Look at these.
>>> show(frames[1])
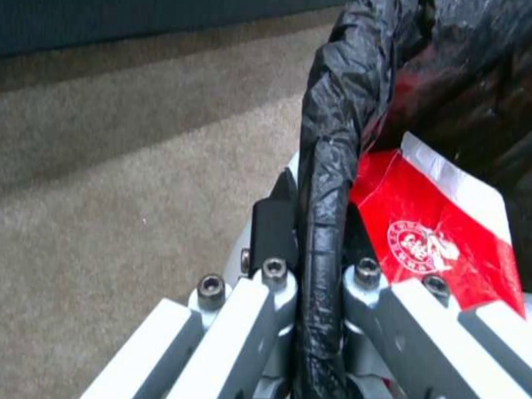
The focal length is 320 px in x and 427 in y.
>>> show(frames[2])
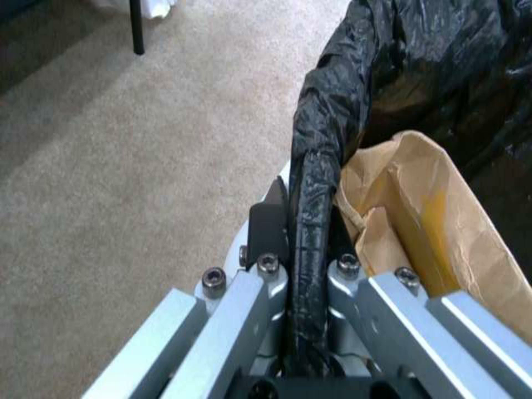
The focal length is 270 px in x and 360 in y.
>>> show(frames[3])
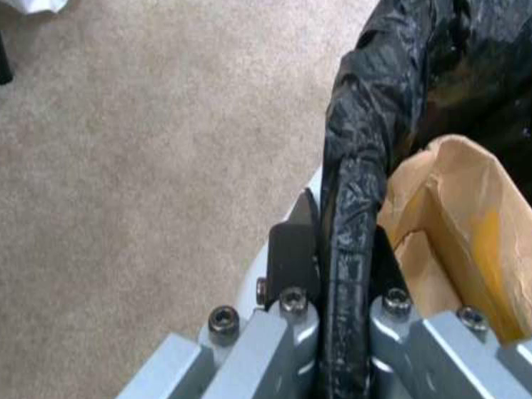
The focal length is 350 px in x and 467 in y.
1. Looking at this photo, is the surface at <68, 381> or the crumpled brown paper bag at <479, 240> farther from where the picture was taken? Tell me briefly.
Farther: the surface at <68, 381>
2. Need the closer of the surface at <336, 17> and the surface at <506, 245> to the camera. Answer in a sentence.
It's the surface at <506, 245>.
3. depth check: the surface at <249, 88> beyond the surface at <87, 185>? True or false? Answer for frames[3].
True
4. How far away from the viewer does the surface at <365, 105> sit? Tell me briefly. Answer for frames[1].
12.4 cm, roughly.
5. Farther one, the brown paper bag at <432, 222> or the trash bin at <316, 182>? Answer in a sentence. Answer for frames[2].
The brown paper bag sits farther back.
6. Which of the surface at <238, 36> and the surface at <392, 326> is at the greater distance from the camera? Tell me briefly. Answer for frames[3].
The surface at <238, 36>, by depth.
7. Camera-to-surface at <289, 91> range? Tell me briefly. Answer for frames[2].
About 77.2 cm from the camera.
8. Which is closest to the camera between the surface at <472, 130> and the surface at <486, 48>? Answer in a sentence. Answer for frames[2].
It looks like the surface at <486, 48> is nearer.
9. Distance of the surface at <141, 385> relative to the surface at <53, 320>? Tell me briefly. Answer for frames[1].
approx 40.1 cm
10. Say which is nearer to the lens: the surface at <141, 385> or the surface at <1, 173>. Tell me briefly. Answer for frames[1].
the surface at <141, 385>
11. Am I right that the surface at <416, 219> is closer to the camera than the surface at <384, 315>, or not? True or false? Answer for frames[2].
False
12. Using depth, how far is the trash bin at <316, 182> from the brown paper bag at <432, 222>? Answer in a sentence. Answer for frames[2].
My estimate is 9.1 cm.
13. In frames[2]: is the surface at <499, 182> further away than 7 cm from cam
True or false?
True
